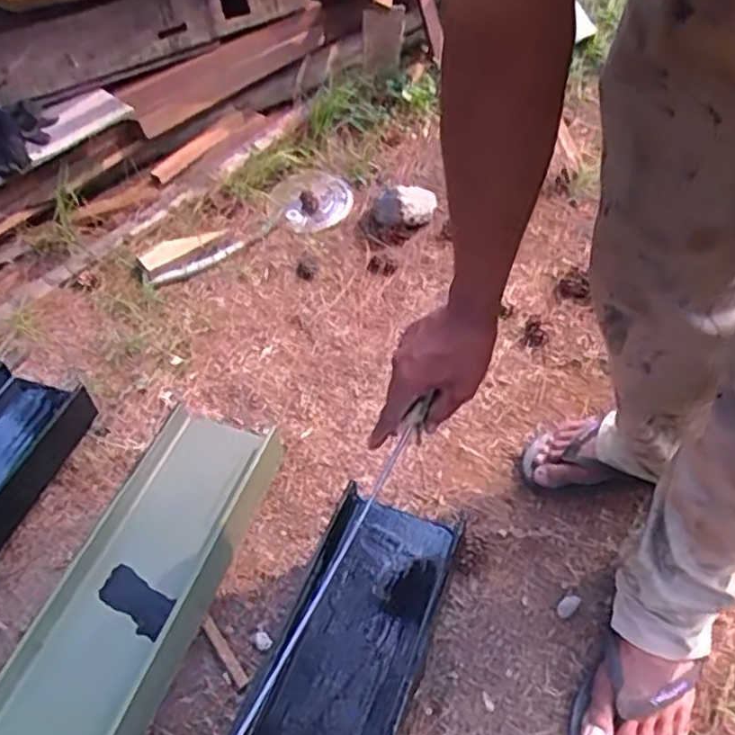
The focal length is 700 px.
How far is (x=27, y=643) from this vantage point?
762 millimetres

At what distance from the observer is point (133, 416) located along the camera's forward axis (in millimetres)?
1117

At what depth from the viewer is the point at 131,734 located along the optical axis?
729 millimetres

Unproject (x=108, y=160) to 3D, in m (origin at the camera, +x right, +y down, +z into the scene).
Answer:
(-0.527, -0.421, 1.405)

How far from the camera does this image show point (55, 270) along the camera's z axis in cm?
133.8

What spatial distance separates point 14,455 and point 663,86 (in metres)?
0.950

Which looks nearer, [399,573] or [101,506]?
[399,573]

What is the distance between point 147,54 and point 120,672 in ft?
3.988

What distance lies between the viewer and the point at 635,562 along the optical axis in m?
0.792

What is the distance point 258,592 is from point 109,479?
0.991 ft

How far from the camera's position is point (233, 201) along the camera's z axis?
1468 mm

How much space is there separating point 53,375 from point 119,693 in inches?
23.80

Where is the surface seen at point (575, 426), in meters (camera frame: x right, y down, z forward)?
(0.303, 0.086, 1.039)

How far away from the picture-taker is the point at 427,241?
136.8cm

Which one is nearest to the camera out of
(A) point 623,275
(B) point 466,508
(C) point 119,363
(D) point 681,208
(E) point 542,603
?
(D) point 681,208

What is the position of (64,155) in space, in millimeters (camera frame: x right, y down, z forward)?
(-586, -410, 1332)

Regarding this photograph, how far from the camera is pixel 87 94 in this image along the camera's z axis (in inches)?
55.12

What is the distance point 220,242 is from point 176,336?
0.262 meters

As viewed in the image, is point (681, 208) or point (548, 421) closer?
point (681, 208)

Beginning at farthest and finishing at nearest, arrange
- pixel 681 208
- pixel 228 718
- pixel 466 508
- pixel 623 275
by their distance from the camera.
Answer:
pixel 466 508, pixel 228 718, pixel 623 275, pixel 681 208

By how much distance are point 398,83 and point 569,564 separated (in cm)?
121.3

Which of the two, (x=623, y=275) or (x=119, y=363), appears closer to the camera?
(x=623, y=275)

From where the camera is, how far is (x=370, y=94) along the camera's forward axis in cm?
163.4
